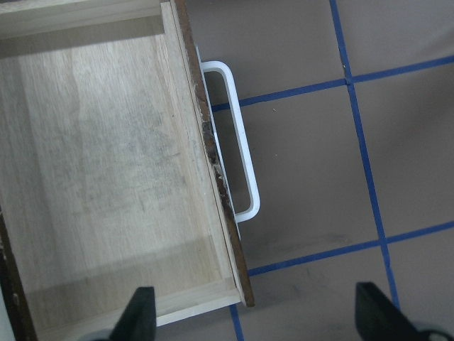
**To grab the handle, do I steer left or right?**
left

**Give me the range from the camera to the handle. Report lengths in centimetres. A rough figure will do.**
33 cm

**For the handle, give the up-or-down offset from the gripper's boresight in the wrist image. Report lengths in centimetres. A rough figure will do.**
up 14 cm

